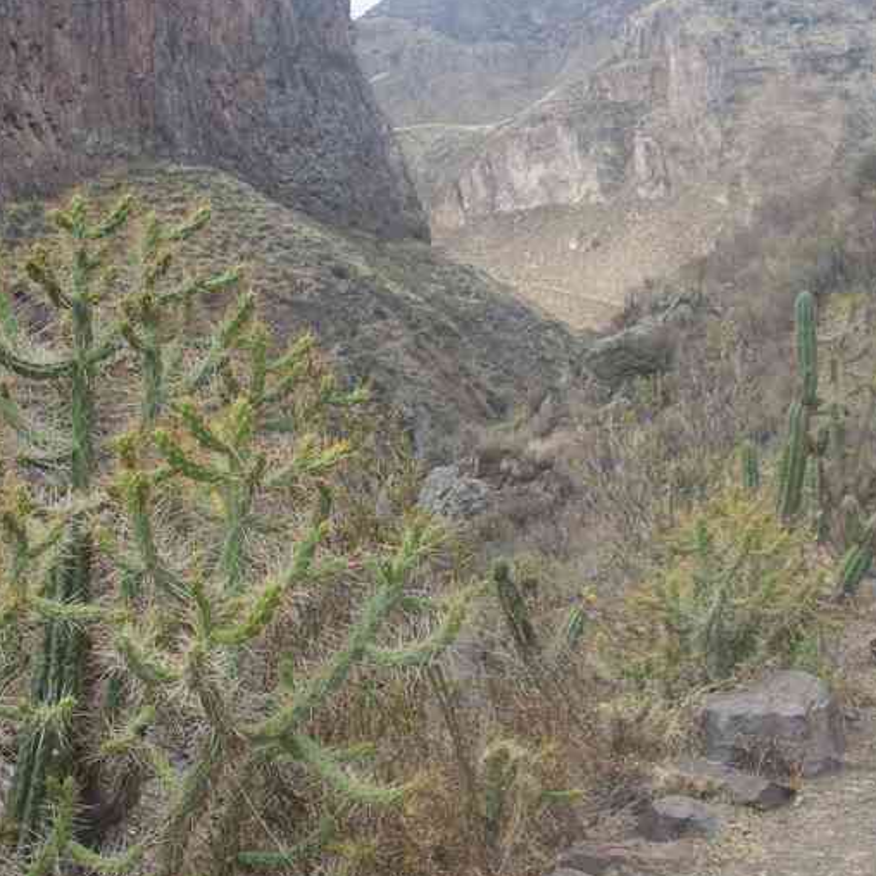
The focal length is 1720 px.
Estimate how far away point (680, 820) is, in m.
5.280
